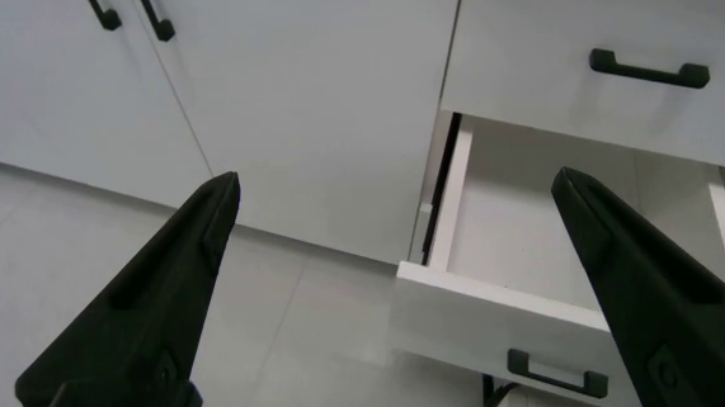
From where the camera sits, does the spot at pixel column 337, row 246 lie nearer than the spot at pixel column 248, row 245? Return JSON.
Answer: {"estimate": true}
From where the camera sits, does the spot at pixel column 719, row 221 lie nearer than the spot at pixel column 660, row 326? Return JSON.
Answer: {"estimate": false}
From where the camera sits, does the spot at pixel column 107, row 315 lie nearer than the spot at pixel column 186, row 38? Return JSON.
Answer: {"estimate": true}
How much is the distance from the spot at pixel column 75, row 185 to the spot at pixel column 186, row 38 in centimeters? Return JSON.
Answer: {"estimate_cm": 80.4}
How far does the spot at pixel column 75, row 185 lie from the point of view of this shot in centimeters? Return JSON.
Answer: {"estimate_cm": 109.2}
